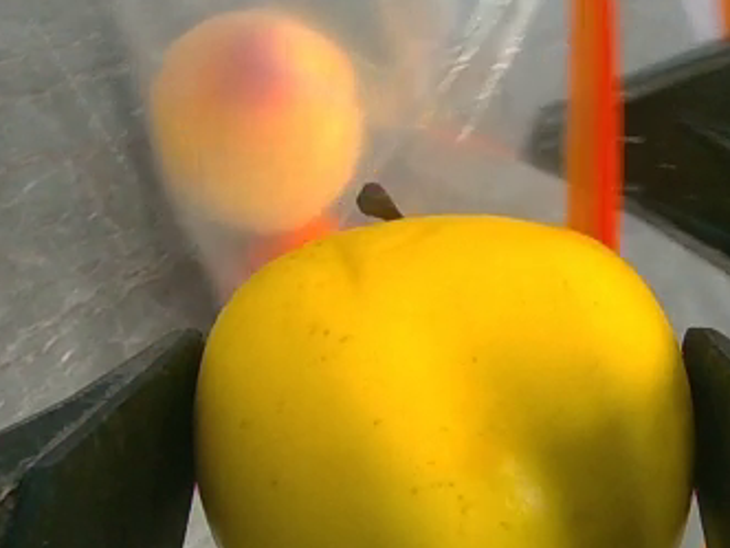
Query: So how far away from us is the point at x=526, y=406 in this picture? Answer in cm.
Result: I'd say 10.6 cm.
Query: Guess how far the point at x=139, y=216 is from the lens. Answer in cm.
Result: Somewhere near 37.7 cm.
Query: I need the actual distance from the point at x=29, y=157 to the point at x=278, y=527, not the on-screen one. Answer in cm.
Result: About 28.3 cm apart.
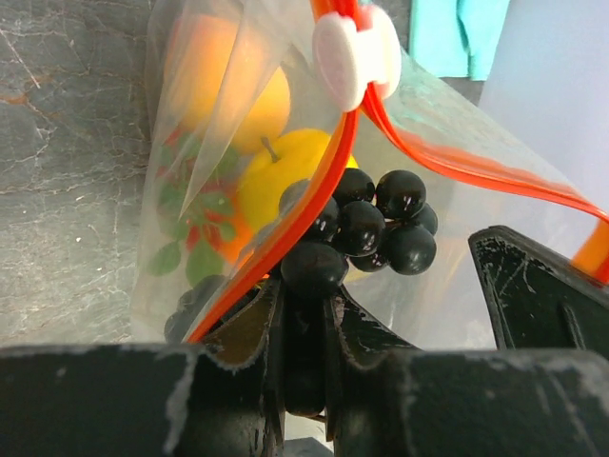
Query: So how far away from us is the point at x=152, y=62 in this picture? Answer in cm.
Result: I'd say 24.3 cm.
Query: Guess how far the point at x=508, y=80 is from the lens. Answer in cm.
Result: Somewhere near 64.7 cm.
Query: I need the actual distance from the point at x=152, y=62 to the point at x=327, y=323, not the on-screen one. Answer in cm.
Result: About 22.7 cm apart.
